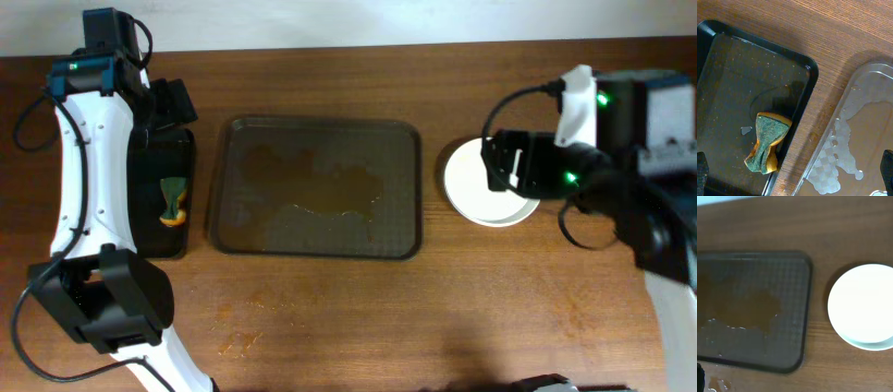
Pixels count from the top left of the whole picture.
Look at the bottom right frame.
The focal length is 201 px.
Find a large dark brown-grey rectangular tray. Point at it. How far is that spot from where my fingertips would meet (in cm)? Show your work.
Where the fingertips would meet: pixel (797, 374), depth ≈ 9.5 cm
Large dark brown-grey rectangular tray: pixel (738, 308), depth ≈ 52.9 cm
Forward = object depth - fingertip depth = 52.9 - 9.5 = 43.4 cm
Right of the fingertips ≈ -15.7 cm
Down from the fingertips ≈ -1.6 cm
Distance = √(forward² + right² + down²) = √(43.4² + (-15.7)² + (-1.6)²) = 46.2 cm
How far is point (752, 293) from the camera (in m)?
0.531
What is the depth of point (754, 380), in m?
0.471
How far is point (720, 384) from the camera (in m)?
0.488
